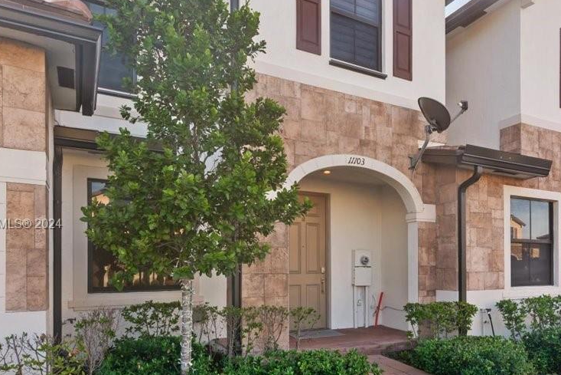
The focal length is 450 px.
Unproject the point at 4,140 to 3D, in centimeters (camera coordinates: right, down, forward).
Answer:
(-244, -40, 449)

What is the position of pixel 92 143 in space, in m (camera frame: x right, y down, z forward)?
(-2.32, -0.52, 6.13)

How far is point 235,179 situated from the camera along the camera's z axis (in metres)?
4.04

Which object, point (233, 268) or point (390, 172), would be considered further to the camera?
point (390, 172)

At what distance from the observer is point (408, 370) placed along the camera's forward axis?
19.0ft

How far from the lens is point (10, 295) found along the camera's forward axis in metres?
4.32

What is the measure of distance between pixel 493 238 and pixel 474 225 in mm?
523

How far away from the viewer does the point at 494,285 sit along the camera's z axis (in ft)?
23.8

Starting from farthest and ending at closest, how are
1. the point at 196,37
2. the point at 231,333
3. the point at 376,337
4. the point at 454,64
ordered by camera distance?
the point at 454,64 > the point at 376,337 > the point at 231,333 > the point at 196,37

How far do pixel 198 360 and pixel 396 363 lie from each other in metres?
2.89

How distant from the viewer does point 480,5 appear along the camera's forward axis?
8770mm

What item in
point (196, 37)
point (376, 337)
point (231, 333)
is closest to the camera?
point (196, 37)

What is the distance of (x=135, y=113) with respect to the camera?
6.93 m

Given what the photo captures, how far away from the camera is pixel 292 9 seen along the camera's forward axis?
674 cm

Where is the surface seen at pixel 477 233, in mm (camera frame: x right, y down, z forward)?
(3294, 763, 7197)

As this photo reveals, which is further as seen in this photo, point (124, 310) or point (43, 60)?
point (124, 310)

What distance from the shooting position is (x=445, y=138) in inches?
311

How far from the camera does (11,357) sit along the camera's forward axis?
165 inches

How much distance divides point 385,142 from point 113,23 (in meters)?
4.18

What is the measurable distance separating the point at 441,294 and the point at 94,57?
582 cm

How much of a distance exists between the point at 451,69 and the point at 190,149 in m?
7.37

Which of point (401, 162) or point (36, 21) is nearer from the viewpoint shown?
point (36, 21)

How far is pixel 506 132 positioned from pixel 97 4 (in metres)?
7.33
